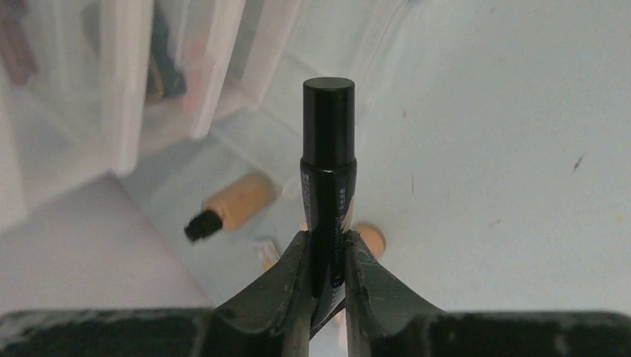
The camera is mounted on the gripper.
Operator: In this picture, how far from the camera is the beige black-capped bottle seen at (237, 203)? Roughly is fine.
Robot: 361 millimetres
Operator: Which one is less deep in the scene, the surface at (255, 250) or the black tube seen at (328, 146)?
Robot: the black tube seen at (328, 146)
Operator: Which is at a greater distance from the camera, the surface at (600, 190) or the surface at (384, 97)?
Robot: the surface at (384, 97)
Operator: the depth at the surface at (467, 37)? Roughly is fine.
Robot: 235 millimetres
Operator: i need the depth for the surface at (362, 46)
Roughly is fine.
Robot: 277 millimetres
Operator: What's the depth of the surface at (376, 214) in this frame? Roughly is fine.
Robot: 338 millimetres
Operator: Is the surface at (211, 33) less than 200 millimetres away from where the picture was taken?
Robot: nope
